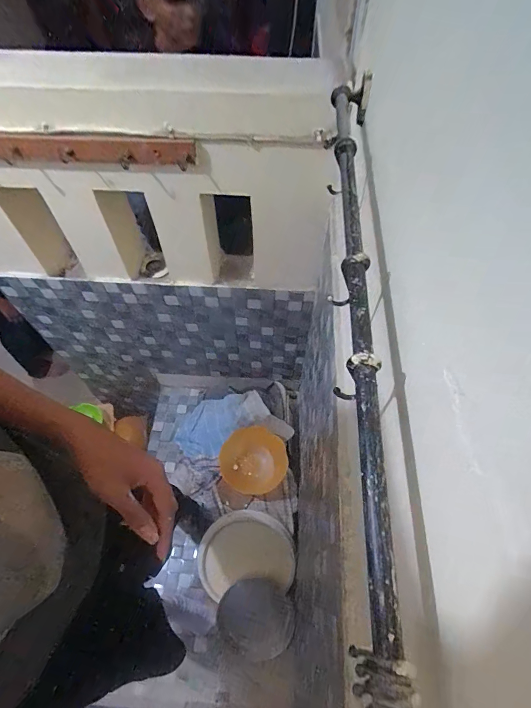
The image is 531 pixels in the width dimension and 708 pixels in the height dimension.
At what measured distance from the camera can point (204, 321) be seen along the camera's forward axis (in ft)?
3.770

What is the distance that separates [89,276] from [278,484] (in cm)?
83.4

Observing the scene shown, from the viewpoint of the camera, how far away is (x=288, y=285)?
39.03 inches

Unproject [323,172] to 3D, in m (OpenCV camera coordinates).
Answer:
(0.112, -0.346, 0.715)

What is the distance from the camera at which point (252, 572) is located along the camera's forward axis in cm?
103.5

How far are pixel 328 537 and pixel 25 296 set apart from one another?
117.2cm

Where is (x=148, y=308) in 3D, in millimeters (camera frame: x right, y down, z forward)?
(-365, -131, 1096)

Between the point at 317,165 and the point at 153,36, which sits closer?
the point at 317,165

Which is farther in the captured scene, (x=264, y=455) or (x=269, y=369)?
(x=269, y=369)

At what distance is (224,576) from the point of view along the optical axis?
105.1 cm

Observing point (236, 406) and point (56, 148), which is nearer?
point (56, 148)

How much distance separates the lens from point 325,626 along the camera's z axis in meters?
0.925

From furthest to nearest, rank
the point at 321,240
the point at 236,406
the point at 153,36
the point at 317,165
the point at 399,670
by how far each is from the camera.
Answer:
1. the point at 236,406
2. the point at 153,36
3. the point at 321,240
4. the point at 317,165
5. the point at 399,670

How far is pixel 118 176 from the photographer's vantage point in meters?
0.769

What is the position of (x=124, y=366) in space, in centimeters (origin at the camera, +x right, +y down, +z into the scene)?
(-57.0, 6.0, 140.0)

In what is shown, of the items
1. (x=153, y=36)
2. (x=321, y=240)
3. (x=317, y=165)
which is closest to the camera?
(x=317, y=165)

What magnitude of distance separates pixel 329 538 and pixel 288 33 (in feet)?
6.136

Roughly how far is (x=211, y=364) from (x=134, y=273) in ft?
1.449

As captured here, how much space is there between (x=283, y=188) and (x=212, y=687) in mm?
1322

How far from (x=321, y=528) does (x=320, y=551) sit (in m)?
0.066

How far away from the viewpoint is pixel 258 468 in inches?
44.83

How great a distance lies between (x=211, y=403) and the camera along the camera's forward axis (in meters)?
1.366

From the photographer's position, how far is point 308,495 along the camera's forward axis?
110.4cm
